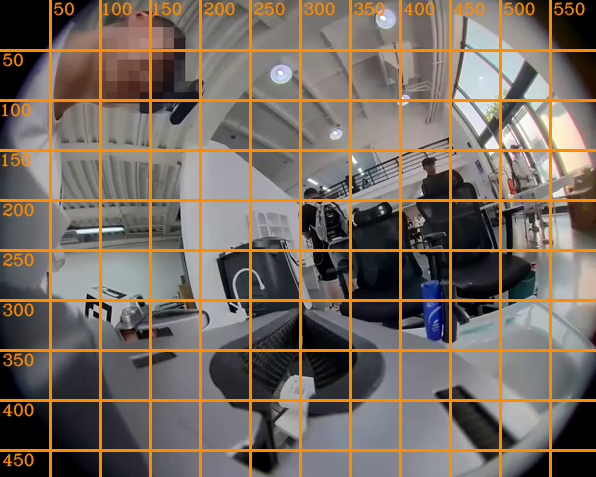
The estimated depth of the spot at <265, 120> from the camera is 3.94 metres.
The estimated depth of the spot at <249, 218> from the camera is 2.65 metres.
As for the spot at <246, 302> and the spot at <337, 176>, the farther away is the spot at <337, 176>.
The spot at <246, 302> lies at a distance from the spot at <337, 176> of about 6.04 metres.
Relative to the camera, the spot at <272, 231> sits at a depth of 2.82 metres.
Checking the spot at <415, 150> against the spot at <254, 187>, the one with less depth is the spot at <254, 187>.
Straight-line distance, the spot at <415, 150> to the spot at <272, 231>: 5.70 metres.
